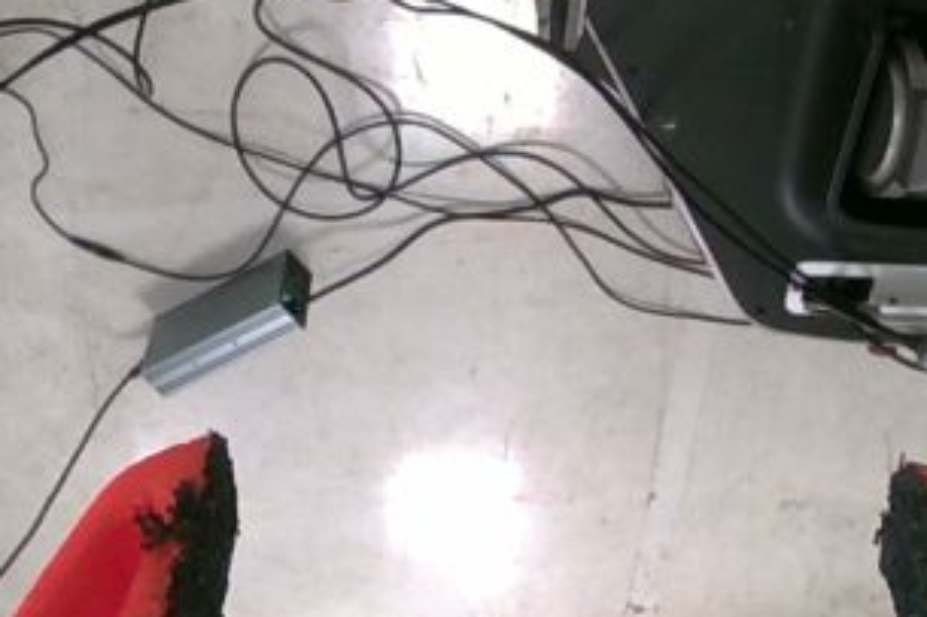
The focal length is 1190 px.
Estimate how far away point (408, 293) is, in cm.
142.3
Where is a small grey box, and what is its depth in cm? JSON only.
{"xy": [226, 326], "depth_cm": 133.2}
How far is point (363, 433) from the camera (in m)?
1.564
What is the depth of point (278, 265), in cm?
136.2
